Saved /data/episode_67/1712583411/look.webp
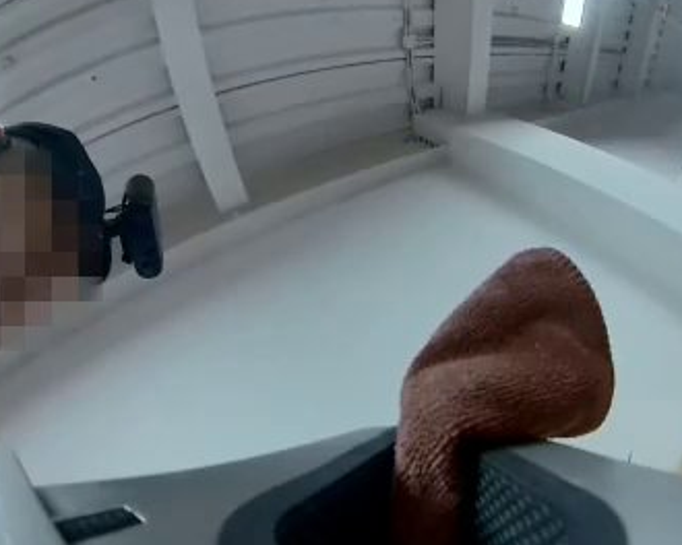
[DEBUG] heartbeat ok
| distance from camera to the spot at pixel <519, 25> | 1.72m. |
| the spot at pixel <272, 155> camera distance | 1.65m. |
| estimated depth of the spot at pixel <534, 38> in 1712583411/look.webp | 1.83m. |
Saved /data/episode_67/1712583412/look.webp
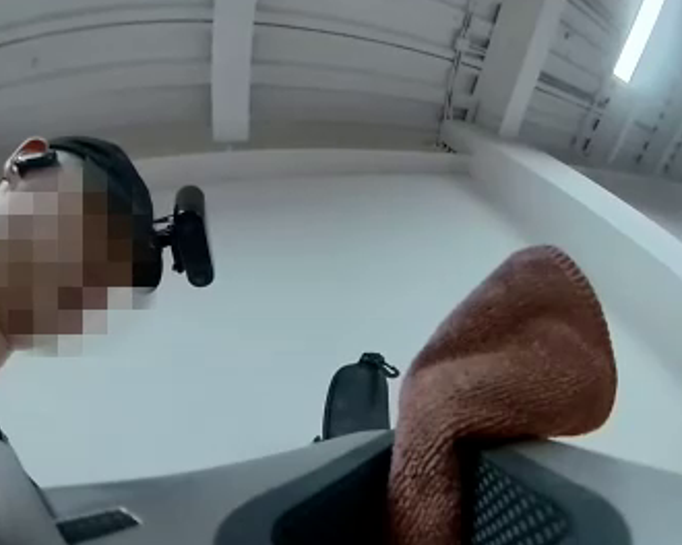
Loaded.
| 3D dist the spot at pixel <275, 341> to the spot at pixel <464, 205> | 1.04m. |
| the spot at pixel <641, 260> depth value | 0.83m. |
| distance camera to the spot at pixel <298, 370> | 0.68m. |
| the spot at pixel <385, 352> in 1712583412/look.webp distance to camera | 0.73m. |
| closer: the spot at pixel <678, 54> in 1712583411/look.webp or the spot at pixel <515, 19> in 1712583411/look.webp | The spot at pixel <515, 19> in 1712583411/look.webp. |
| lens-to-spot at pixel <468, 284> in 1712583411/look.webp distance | 1.08m. |
